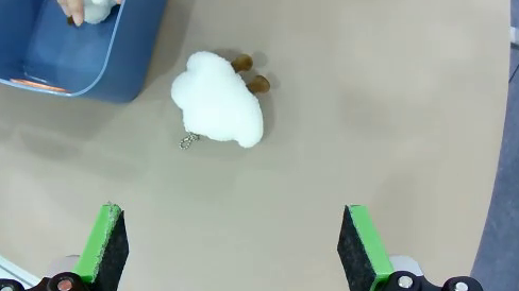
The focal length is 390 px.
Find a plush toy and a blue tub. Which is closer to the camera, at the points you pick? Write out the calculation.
Plush toy: at (217, 103), depth: about 36.3 cm
Blue tub: at (31, 50), depth: about 47.1 cm
Depths: 36.3 < 47.1
Answer: plush toy
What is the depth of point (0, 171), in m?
0.472
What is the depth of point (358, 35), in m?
0.382
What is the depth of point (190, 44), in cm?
42.6
